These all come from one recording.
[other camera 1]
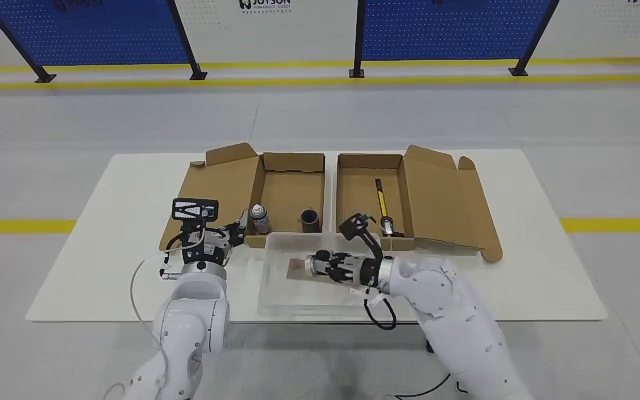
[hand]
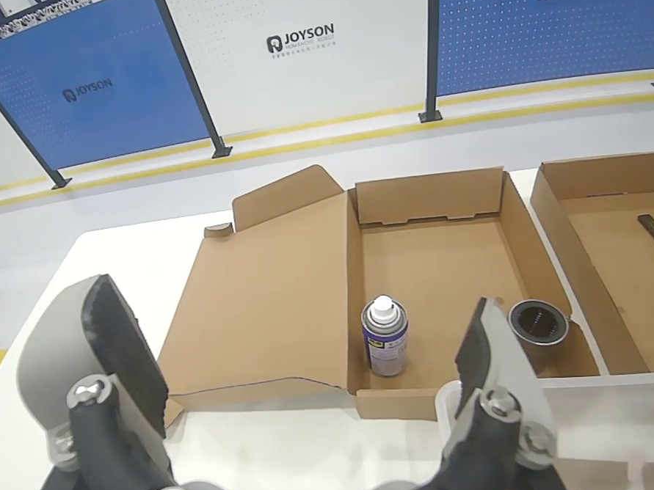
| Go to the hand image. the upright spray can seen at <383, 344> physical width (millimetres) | 44 |
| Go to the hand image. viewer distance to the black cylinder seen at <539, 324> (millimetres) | 330 |
